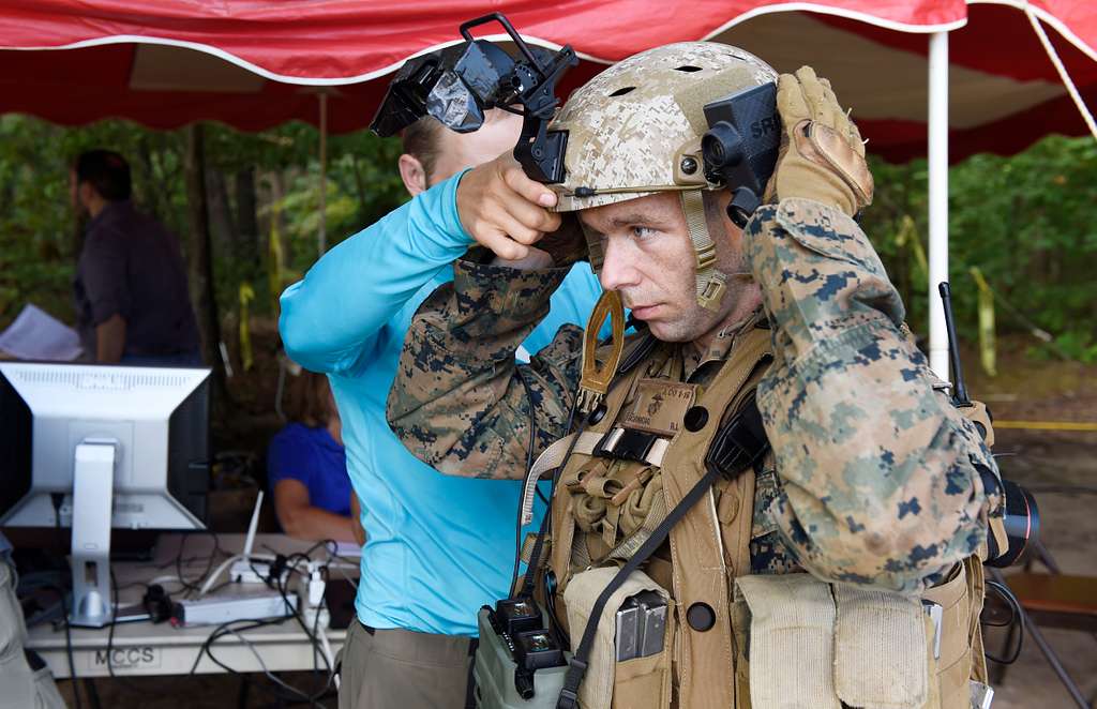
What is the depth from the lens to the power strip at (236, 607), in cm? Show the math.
Edge pixels: (179, 615), (294, 607)
True span parallel to the image plane ≈ 31.5 cm
Apparent span = √((294 − 179)² + (615 − 607)²) = 115 px
Focal length ≈ 1010 px
Depth = focal length × true span / apparent span = 1010 × 31.5 / 115 = 276.7 cm
